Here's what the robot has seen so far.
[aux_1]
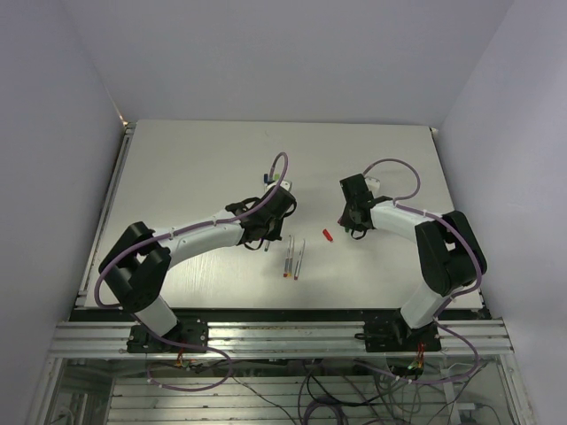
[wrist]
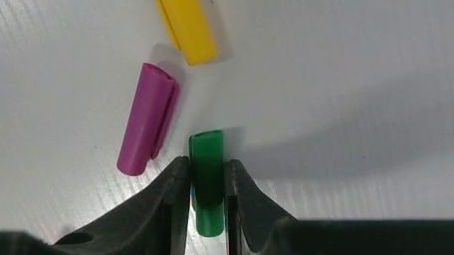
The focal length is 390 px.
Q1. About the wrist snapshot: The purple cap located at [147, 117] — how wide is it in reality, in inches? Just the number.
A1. 0.6

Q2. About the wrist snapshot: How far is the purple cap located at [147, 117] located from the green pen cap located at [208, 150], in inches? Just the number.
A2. 1.0

